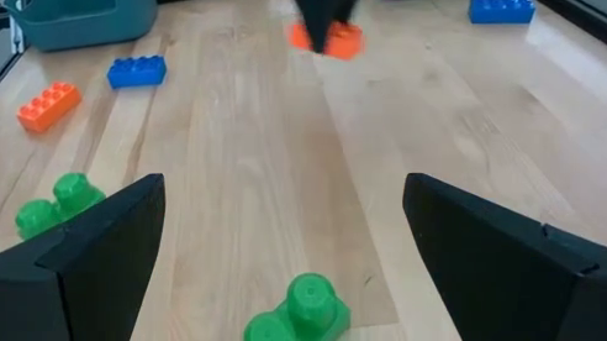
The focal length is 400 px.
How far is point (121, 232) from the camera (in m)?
0.077
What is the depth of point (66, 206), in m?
0.299
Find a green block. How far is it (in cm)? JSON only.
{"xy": [311, 316], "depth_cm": 20.4}
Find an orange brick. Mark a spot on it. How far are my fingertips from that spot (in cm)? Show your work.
Where the fingertips would meet: at (285, 190), depth ~ 10.9 cm
Orange brick: at (59, 99), depth ~ 43.3 cm
Ahead = object depth - fingertip depth = 43.3 - 10.9 = 32.4 cm
Right of the fingertips ~ -21.4 cm
Down from the fingertips ~ -4.3 cm
Total distance = sqrt(ahead**2 + right**2 + down**2) = sqrt(32.4**2 + (-21.4)**2 + (-4.3)**2) = 39.1 cm
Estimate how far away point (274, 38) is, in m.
0.512
